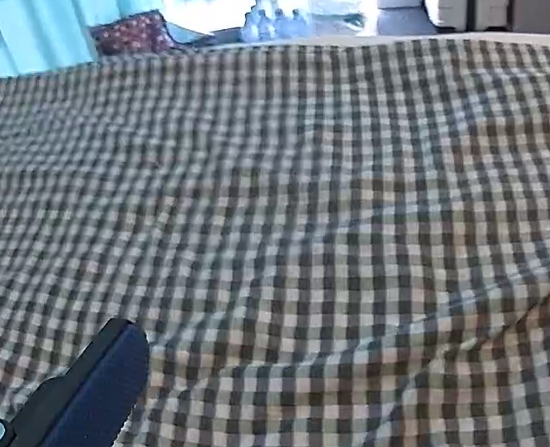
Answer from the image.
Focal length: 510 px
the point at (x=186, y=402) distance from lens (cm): 34.1
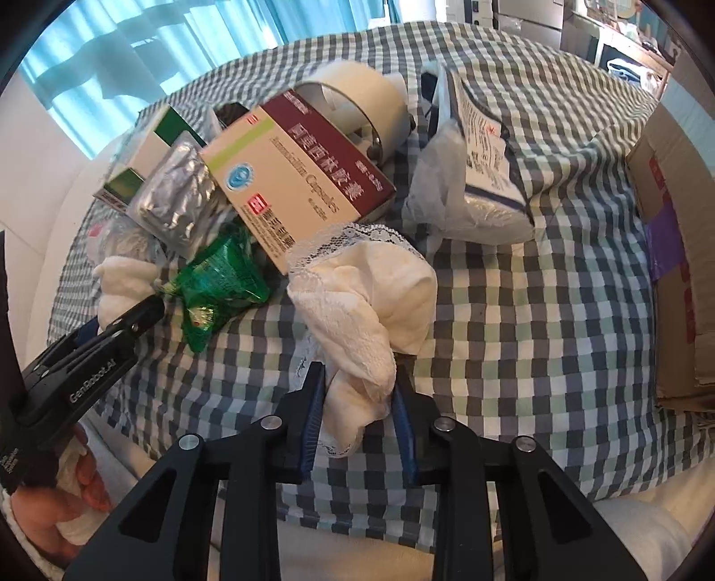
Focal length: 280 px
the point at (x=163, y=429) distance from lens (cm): 14.1
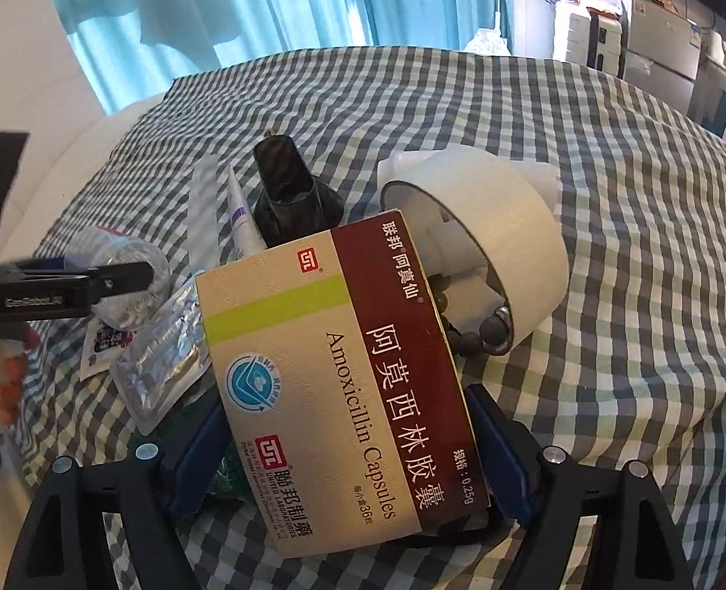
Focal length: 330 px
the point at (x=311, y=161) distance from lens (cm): 23.8
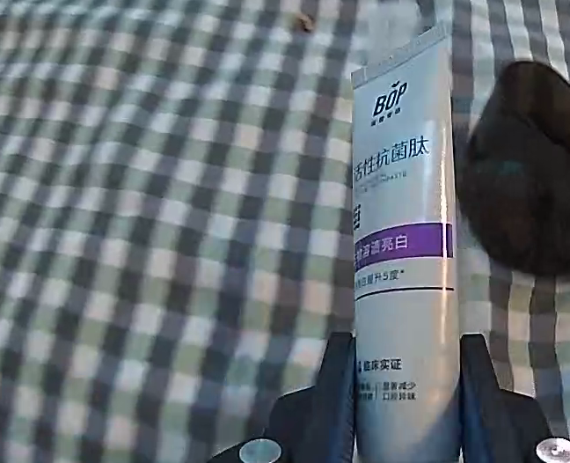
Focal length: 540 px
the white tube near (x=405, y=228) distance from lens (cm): 10.9
